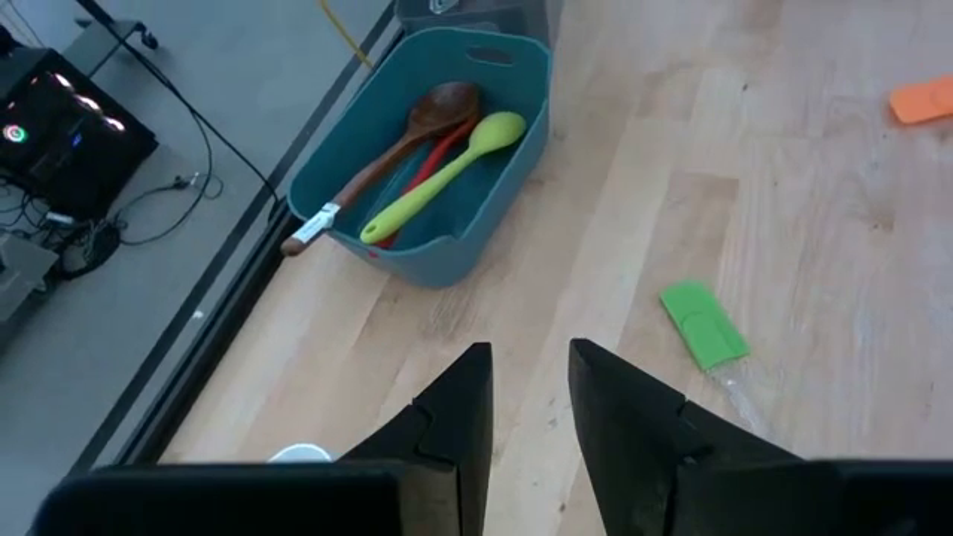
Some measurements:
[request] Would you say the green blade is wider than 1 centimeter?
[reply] yes
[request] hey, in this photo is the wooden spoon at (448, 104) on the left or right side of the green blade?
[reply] left
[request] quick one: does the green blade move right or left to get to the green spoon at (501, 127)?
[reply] left
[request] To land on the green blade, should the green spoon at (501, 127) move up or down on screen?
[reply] down
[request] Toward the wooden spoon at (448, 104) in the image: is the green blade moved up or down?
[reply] up
